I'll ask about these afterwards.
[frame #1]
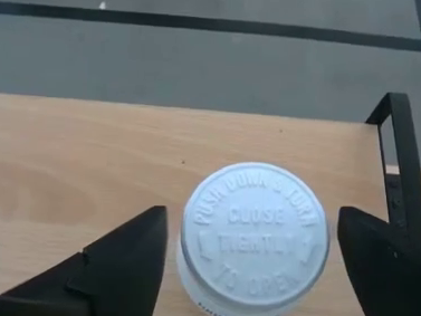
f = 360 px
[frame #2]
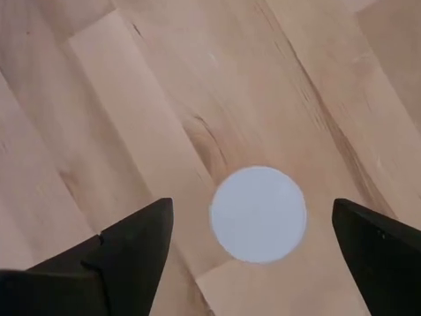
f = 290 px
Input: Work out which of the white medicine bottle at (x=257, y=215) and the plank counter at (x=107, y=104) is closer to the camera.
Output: The nearer one is the white medicine bottle.
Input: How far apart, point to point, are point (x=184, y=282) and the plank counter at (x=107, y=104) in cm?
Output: The distance is about 13.6 centimetres.
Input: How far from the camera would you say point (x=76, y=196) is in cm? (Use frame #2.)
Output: About 20.7 centimetres from the camera.
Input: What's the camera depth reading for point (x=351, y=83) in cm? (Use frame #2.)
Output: Point (x=351, y=83) sits about 19.0 centimetres away.
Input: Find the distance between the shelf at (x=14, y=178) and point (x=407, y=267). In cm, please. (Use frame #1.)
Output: It's about 22.0 centimetres.
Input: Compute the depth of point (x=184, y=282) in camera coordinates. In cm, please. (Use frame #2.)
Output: Close to 20.1 centimetres.
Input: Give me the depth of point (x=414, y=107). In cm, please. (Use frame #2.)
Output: Somewhere near 18.7 centimetres.
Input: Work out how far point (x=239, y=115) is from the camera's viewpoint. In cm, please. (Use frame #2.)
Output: Somewhere near 19.7 centimetres.
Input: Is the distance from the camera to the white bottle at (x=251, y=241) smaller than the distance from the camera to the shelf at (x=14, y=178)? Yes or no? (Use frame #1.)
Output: yes
